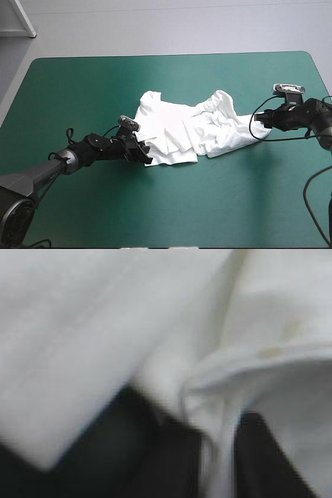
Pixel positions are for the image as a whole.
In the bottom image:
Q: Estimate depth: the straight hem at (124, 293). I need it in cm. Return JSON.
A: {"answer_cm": 11.6}
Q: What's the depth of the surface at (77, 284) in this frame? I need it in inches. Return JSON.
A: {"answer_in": 4.5}
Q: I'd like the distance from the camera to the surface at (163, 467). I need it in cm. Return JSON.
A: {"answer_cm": 9.6}
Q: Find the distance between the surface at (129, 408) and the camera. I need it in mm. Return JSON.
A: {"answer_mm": 120}
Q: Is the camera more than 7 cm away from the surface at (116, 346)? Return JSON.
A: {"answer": true}
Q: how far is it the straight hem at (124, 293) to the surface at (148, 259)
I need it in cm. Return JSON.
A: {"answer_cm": 0.9}
